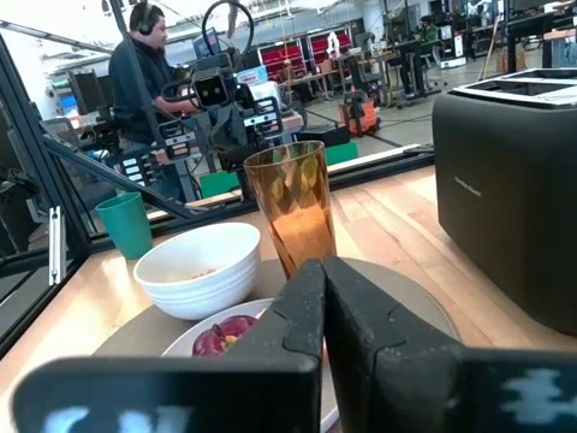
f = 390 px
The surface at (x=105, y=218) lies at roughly 25.9 inches from the camera.
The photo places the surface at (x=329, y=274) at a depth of 3.7 inches.
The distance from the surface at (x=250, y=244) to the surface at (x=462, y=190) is 9.3 inches.
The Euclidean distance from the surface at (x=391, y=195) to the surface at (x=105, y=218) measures 19.5 inches.
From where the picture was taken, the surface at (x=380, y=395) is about 2.4 inches away.
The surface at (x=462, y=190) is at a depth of 15.8 inches.
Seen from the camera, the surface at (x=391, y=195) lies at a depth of 26.9 inches.
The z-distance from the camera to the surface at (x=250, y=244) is 18.0 inches.
